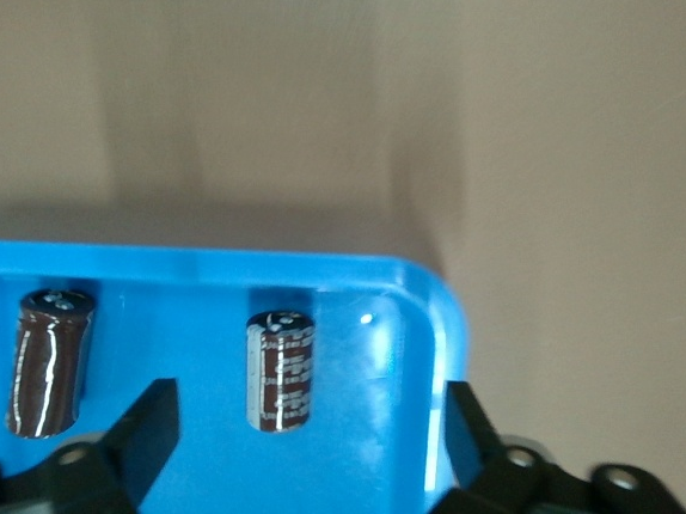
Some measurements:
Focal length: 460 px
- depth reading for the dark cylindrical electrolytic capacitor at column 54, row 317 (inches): 7.7
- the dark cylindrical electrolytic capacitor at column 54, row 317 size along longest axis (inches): 2.5
